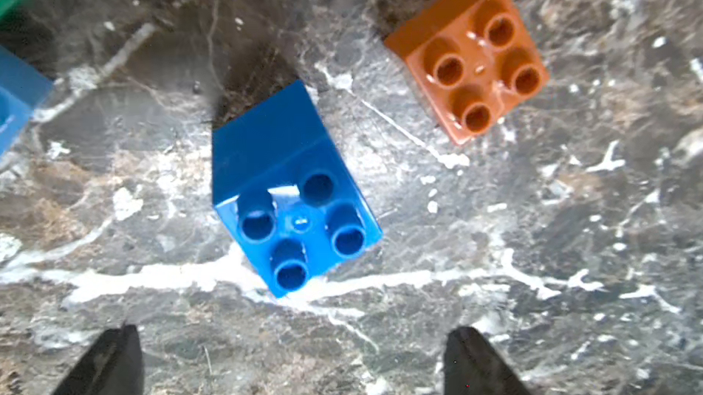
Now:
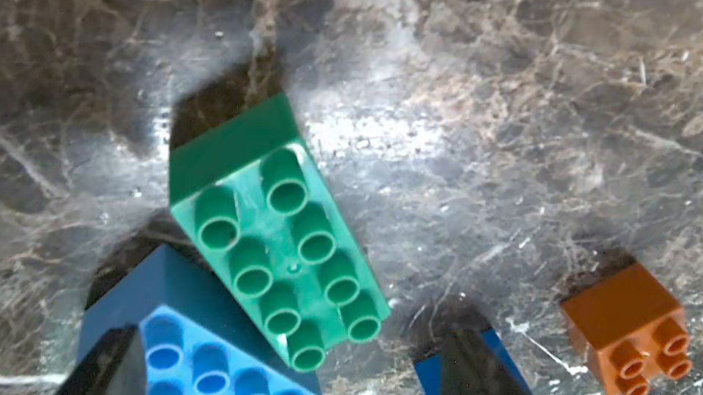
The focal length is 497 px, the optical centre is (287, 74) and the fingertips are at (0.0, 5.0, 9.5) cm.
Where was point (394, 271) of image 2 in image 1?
out of view
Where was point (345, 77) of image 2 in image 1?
out of view
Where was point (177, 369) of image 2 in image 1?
out of view
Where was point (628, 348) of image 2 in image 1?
[439, 45]
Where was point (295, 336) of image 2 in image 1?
out of view
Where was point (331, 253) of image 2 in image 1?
out of view
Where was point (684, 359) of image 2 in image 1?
[528, 67]
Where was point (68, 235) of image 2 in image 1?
out of view
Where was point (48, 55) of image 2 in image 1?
out of view
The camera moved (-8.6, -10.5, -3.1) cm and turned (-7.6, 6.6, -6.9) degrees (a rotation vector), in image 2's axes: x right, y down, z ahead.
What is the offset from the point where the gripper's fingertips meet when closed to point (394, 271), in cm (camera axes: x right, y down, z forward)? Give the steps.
In image 1: out of view, so can't triangulate
Depth by eye ≈ 15.6 cm
Right of the camera ≈ 3.4 cm
Down from the camera ≈ 5.8 cm
From the fingertips = (right, down, depth) - fingertips = (3.4, 5.8, 15.6) - (0.0, 5.0, 9.5) = (3.4, 0.8, 6.1) cm
Would the fingertips close on that exact spot? no
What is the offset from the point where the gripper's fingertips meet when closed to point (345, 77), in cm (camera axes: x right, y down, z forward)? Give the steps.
In image 1: out of view, so can't triangulate
Depth by eye ≈ 12.2 cm
Right of the camera = (x - centre x) * depth / focal length = (345 - 287) * 12.2 / 497 = 1.4 cm
Down from the camera = (y - centre y) * depth / focal length = (77 - 74) * 12.2 / 497 = 0.1 cm
From the fingertips = (right, down, depth) - fingertips = (1.4, 0.1, 12.2) - (0.0, 5.0, 9.5) = (1.4, -4.9, 2.7) cm
Would the fingertips close on that exact spot? no
